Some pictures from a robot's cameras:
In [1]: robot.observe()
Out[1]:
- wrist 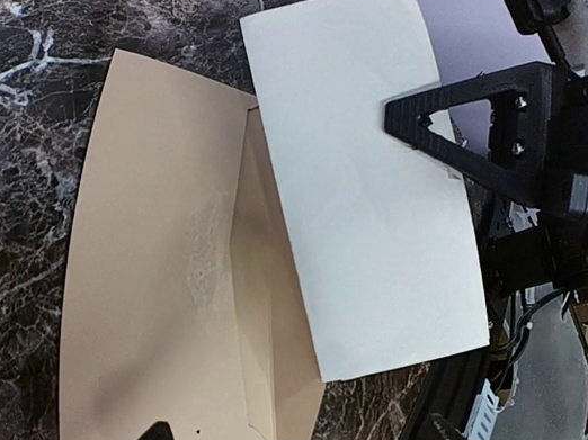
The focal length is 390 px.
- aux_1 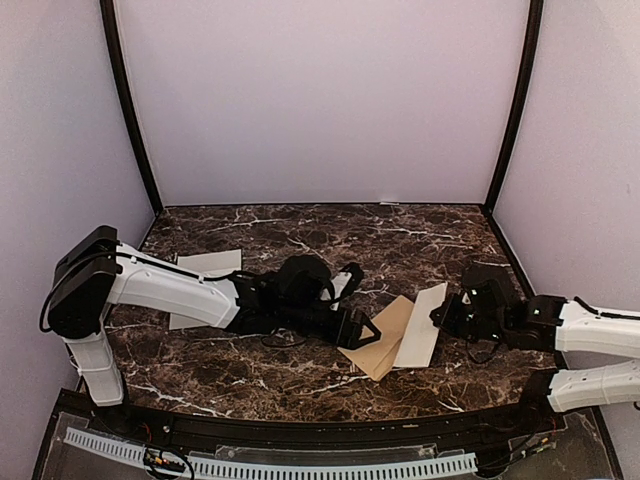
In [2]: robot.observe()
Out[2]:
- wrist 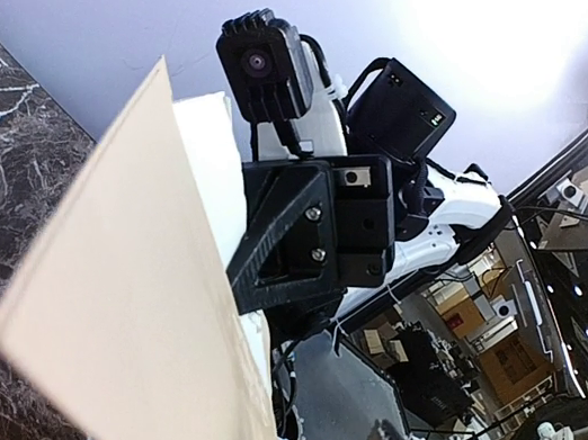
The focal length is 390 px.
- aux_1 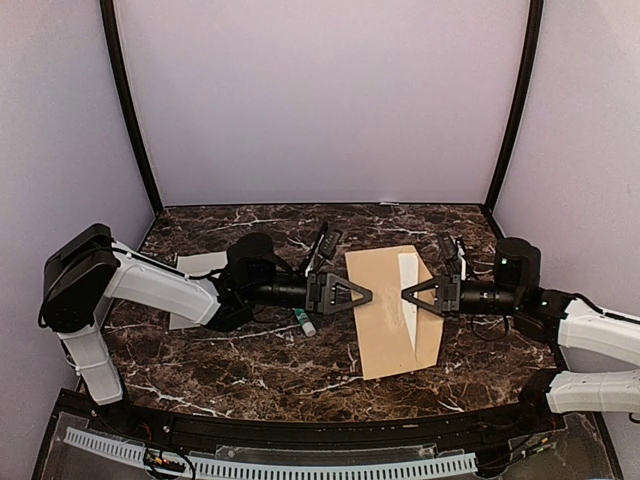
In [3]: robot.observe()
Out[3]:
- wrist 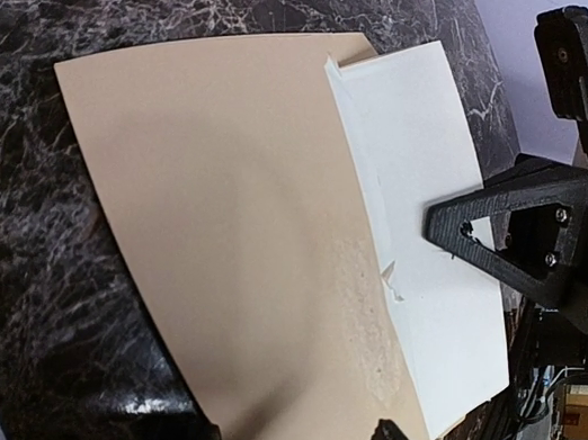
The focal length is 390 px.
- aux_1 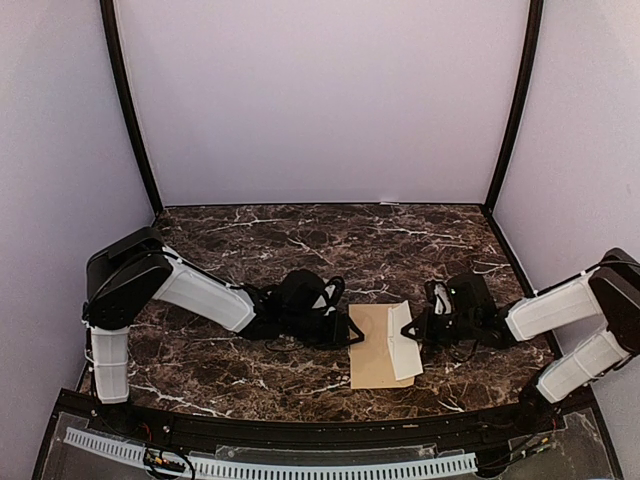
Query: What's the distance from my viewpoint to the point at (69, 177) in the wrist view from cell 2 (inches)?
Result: ~16.0 inches.
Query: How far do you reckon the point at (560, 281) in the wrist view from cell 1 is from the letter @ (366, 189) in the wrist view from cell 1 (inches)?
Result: ~10.2 inches.
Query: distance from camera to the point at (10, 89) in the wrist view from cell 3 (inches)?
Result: ~2.6 inches.
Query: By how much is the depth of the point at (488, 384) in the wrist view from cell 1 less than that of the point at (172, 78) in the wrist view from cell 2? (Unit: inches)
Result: 8.5 inches.
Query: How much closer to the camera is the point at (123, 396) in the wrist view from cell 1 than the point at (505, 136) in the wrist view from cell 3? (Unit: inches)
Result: 8.6 inches.
